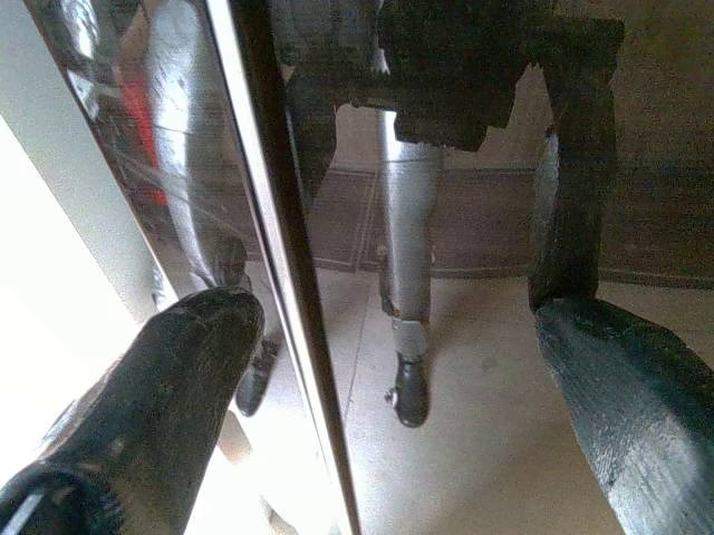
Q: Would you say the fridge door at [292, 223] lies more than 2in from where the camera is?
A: yes
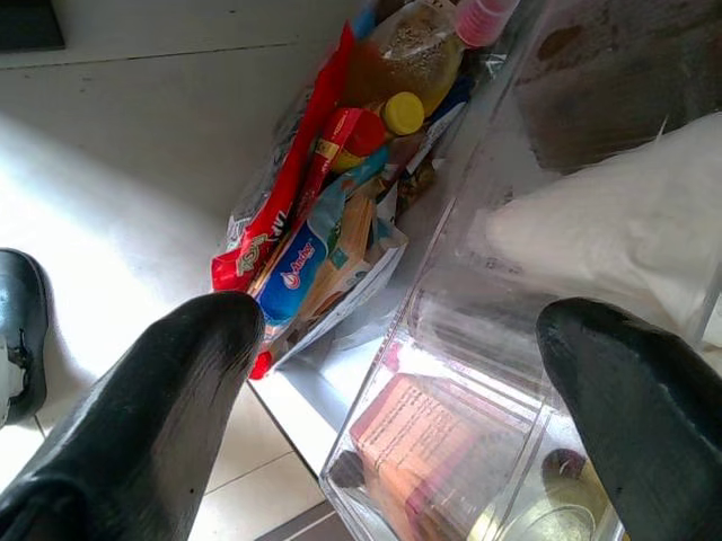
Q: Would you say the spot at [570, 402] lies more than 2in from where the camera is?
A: yes
